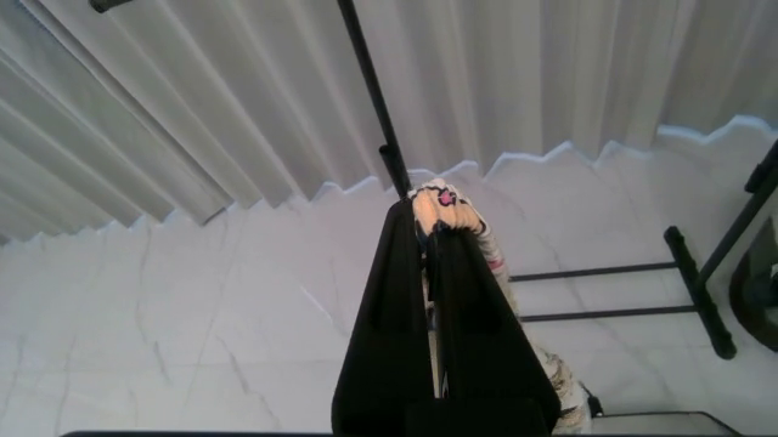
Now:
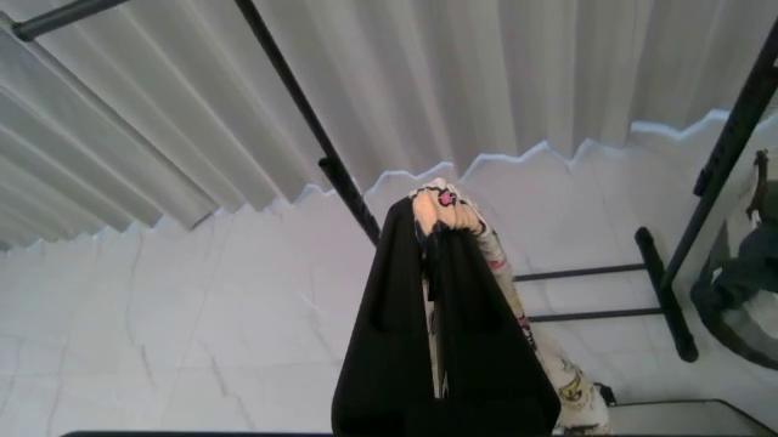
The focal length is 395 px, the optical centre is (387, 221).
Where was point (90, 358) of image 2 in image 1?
[99, 355]
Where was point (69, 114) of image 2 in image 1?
[88, 102]
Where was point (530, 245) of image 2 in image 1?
[558, 244]
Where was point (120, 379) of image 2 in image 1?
[133, 376]
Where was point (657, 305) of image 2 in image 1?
[690, 303]
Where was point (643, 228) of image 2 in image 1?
[673, 228]
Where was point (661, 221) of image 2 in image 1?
[691, 221]
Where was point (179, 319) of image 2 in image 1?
[194, 316]
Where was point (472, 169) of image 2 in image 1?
[495, 168]
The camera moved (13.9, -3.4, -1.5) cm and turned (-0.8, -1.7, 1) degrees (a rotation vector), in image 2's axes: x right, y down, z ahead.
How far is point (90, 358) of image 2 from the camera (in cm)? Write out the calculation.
Same point in image 1: (99, 355)
Lens distortion: small
Without the rotation = (99, 355) rotated by (0.8, 1.7, -1) degrees = (120, 351)
Disparity in x = 120 - 90 = 30 px
Pixels from centre = 120 - 387 = -267 px
Depth = (focal length · move right - pixels from centre · move ahead) / disparity = (395 · 13.9 - (-267) · (-1.5)) / 30 = (5490.5 - 400.5) / 30 = 5090 / 30 = 169.7 cm
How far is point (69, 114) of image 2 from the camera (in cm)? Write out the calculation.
Same point in image 1: (88, 102)
Lens distortion: small
Without the rotation = (88, 102) rotated by (0.8, 1.7, -1) degrees = (103, 104)
Disparity in x = 103 - 69 = 34 px
Pixels from centre = 103 - 387 = -284 px
Depth = (focal length · move right - pixels from centre · move ahead) / disparity = (395 · 13.9 - (-284) · (-1.5)) / 34 = (5490.5 - 426) / 34 = 5064.5 / 34 = 149.0 cm
